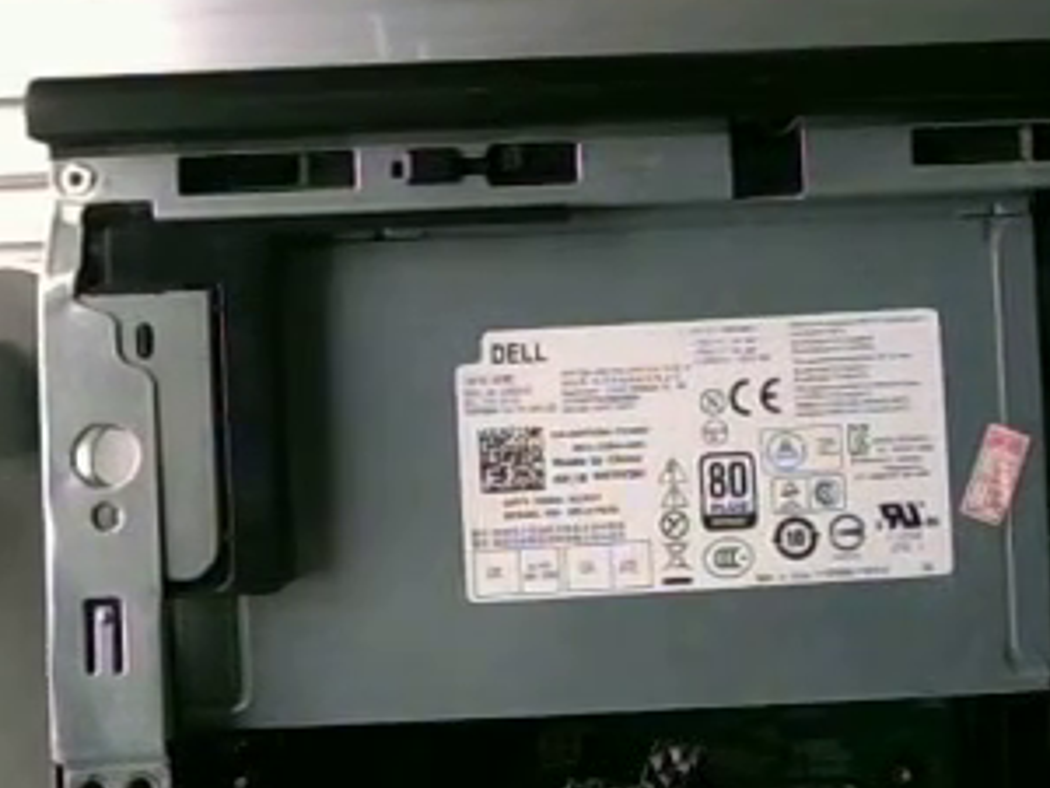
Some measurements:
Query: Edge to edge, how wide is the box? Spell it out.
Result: three inches
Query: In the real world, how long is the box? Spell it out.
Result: five inches
